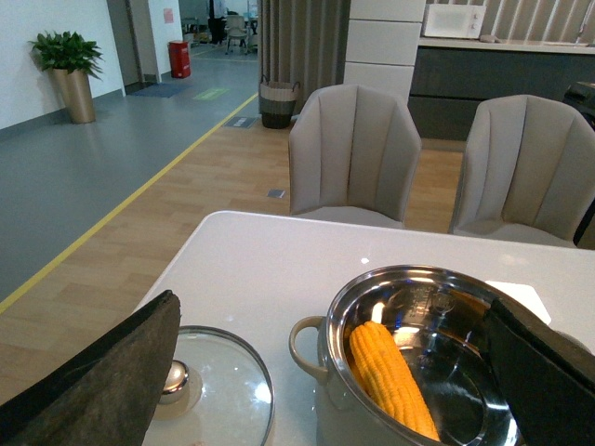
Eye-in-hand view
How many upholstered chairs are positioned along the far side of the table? Two chairs
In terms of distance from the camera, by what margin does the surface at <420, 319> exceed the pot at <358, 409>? 14 cm more distance.
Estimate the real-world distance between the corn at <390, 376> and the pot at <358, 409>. Looks like 6 cm.
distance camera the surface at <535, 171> The camera is 136 cm from the surface at <535, 171>.
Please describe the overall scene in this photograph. A white table holds a metal cooking pot with a yellow-orange ear of corn inside, and a round glass lid lies to the left of the pot. Light-coloured upholstered chairs stand behind the table on a wood-look floor, with cabinets and a curtain beyond them. To the left, a grey floor bordered by a yellow line leads past a potted plant, and dark gripper parts are visible at the lower edges of the view.
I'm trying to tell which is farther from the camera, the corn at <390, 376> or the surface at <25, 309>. The surface at <25, 309> is more distant.
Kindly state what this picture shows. The picture shows a white table in an indoor space, bearing an open metal pot that contains an ear of corn, with a glass lid placed beside it.
